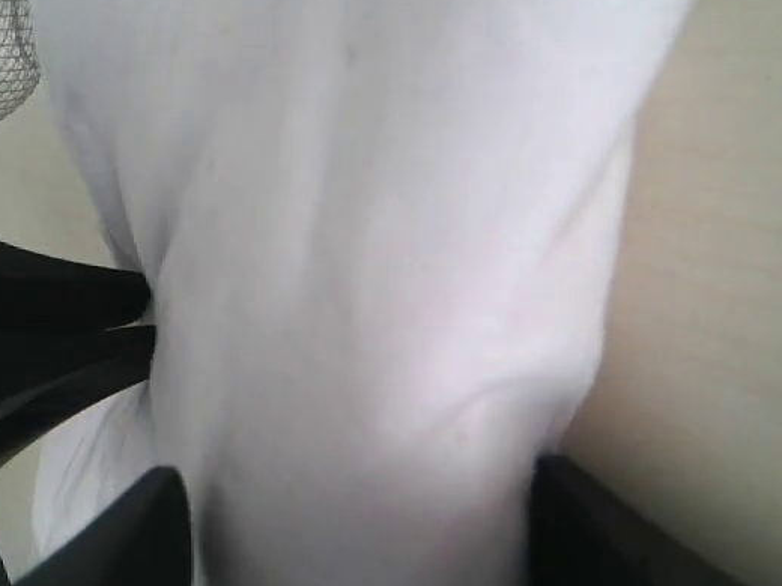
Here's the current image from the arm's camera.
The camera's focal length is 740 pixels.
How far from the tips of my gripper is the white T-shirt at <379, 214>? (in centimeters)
About 5.0 cm

